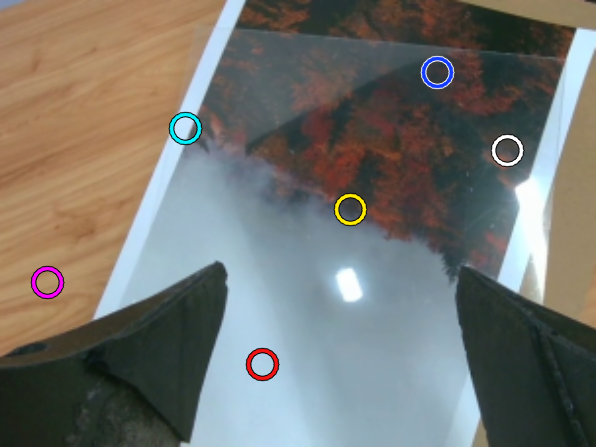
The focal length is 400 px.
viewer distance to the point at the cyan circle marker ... 34.4 centimetres.
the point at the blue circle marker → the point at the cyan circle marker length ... 20.8 centimetres.
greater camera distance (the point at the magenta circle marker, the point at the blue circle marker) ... The point at the magenta circle marker.
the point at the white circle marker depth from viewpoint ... 28.7 centimetres.
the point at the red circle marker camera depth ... 30.1 centimetres.
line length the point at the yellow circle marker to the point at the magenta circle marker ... 26.4 centimetres.
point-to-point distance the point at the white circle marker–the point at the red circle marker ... 24.4 centimetres.
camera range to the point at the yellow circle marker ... 30.5 centimetres.
